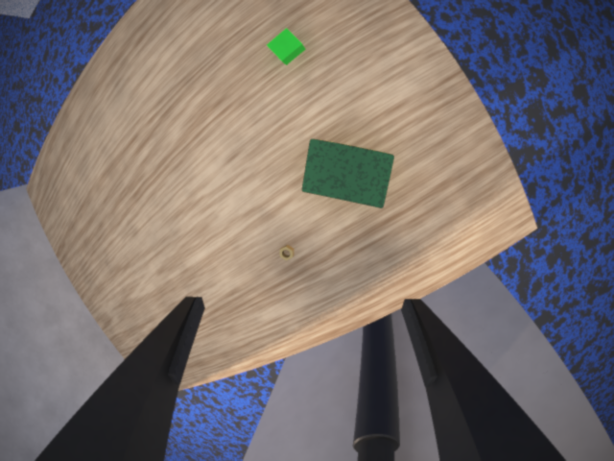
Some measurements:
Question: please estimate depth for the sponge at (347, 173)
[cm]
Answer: The depth is 27.9 centimetres.

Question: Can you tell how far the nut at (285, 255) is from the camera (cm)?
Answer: The depth is 35.6 centimetres.

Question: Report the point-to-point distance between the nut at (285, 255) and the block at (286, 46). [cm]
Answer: I get 24.7 centimetres.

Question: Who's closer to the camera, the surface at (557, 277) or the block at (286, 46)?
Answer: The block at (286, 46) is the nearer one.

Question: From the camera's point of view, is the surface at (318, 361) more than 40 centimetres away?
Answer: yes

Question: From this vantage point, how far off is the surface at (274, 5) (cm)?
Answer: I'd say 27.1 centimetres.

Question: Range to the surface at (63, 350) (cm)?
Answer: Roughly 40.4 centimetres.

